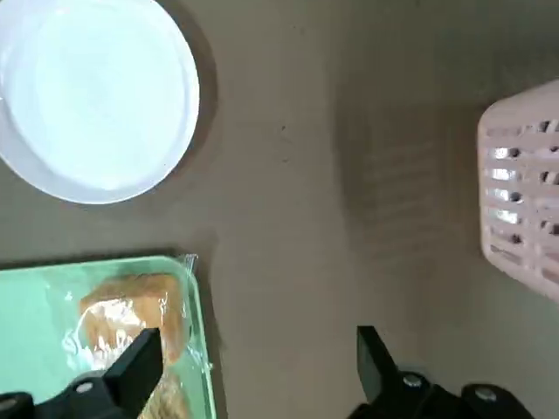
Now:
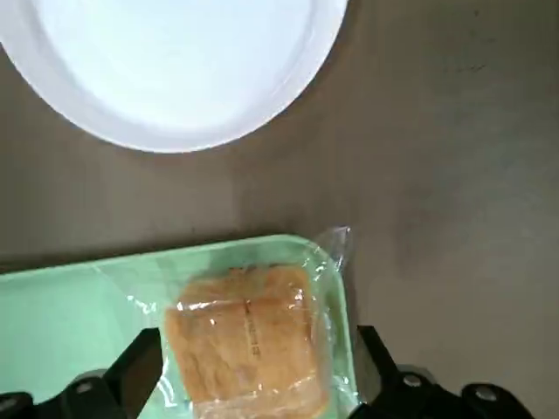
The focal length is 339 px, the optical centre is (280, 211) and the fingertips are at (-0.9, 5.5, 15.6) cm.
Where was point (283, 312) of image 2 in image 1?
[155, 303]
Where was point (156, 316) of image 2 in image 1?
[75, 302]
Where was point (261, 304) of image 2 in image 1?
[143, 298]
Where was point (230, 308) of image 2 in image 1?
[123, 298]
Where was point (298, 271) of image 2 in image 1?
[170, 278]
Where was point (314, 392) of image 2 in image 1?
[169, 348]
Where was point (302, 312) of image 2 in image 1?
[167, 302]
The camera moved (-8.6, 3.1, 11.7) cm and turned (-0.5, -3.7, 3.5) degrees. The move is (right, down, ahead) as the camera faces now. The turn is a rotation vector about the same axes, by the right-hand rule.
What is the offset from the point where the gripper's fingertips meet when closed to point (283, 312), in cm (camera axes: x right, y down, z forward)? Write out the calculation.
Match in image 1: (155, 303)
Lens distortion: small
Without the rotation = (155, 303) rotated by (0.5, 3.7, -3.5) degrees = (185, 305)
Parallax in x = 185 - 283 = -98 px
Pixels from centre = 185 - 280 = -95 px
Depth = (focal length * move right - pixels from centre * move ahead) / parallax = (339 * (-8.6) - (-95) * 11.7) / (-98) = (-2915.4 - (-1111.5)) / (-98) = -1803.9 / (-98) = 18.4 cm
Right of the camera = (x - centre x) * depth / focal length = (283 - 280) * 18.4 / 339 = 0.2 cm
Down from the camera = (y - centre y) * depth / focal length = (312 - 211) * 18.4 / 339 = 5.5 cm
From the fingertips = (right, down, depth) - fingertips = (0.2, 5.5, 18.4) - (-0.9, 5.5, 15.6) = (1.1, 0.0, 2.8) cm
Is that point where the fingertips would close? no
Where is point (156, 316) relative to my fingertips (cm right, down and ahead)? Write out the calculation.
Match in image 1: (75, 302)
Lens distortion: small
Without the rotation = (75, 302) rotated by (0.5, 3.7, -3.5) degrees = (110, 307)
Parallax in x = 110 - 156 = -46 px
Pixels from centre = 110 - 280 = -170 px
Depth = (focal length * move right - pixels from centre * move ahead) / parallax = (339 * (-8.6) - (-170) * 11.7) / (-46) = (-2915.4 - (-1989)) / (-46) = -926.4 / (-46) = 20.1 cm
Right of the camera = (x - centre x) * depth / focal length = (156 - 280) * 20.1 / 339 = -7.4 cm
Down from the camera = (y - centre y) * depth / focal length = (316 - 211) * 20.1 / 339 = 6.2 cm
From the fingertips = (right, down, depth) - fingertips = (-7.4, 6.2, 20.1) - (-0.9, 5.5, 15.6) = (-6.5, 0.7, 4.5) cm
Is that point where the fingertips would close? no
